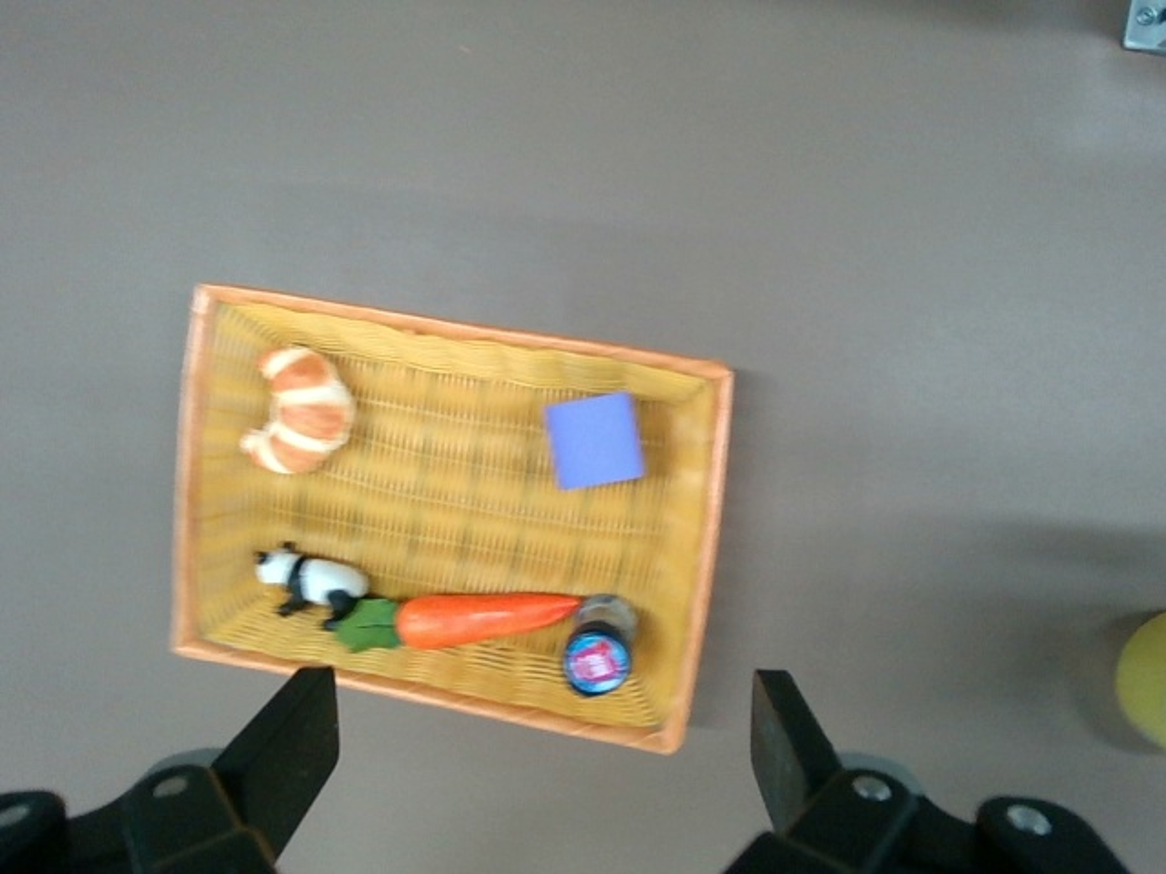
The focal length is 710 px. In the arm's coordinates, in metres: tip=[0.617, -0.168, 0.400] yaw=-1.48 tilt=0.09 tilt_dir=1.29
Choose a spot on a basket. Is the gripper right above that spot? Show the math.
Basket: pixel (439, 499)
Going straight down, the gripper lands at: (619, 495)
Gap right in the image ~ -0.146 m
Gap up in the image ~ -0.003 m
Image right, in the arm's axes = (cos(yaw), sin(yaw)) = (cos(-1.48), sin(-1.48)) = (0.091, -0.996)
Image up, in the arm's axes = (-sin(yaw), cos(yaw)) = (0.996, 0.091)
Move = gap right * image right + gap up * image up = -0.146 * (0.091, -0.996) + (-0.003) * (0.996, 0.091) = (-0.016, 0.145) m
Target = tip + move = (0.617, -0.168) + (-0.016, 0.145) = (0.601, -0.023) m
Length of the move = sqrt((-0.016)**2 + 0.145**2) = 0.146 m
Lined up (within 0.02 m)? 0.146 >= 0.02, so no
